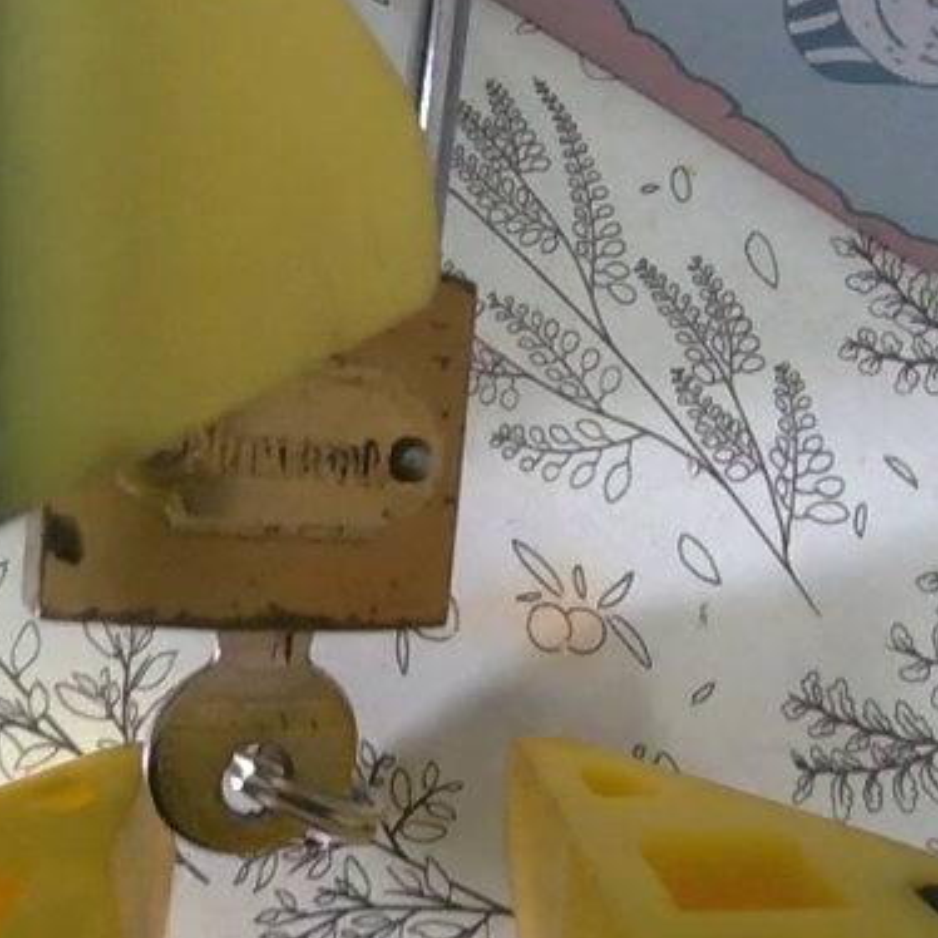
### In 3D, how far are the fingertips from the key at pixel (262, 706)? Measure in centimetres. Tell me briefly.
The key at pixel (262, 706) sits 2.9 cm from the gripper's fingertips.

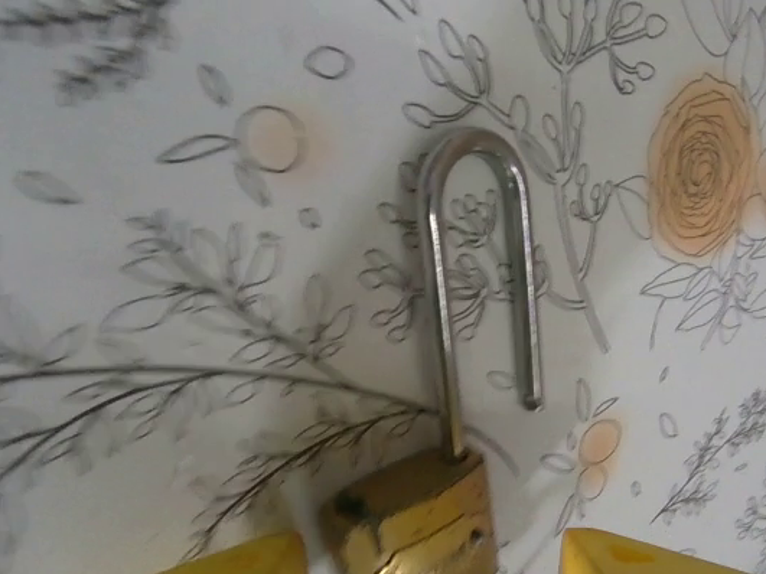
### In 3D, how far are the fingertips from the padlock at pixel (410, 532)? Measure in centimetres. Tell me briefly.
The padlock at pixel (410, 532) sits 0.9 cm from the gripper's fingertips.

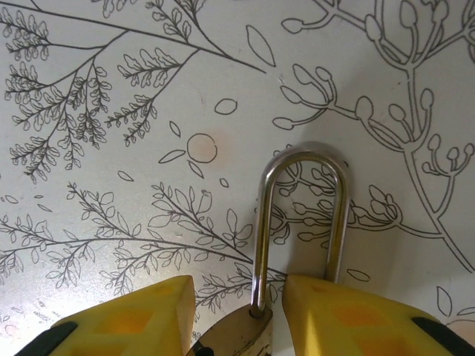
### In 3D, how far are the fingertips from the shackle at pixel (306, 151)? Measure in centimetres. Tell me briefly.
The shackle at pixel (306, 151) sits 4.9 cm from the gripper's fingertips.

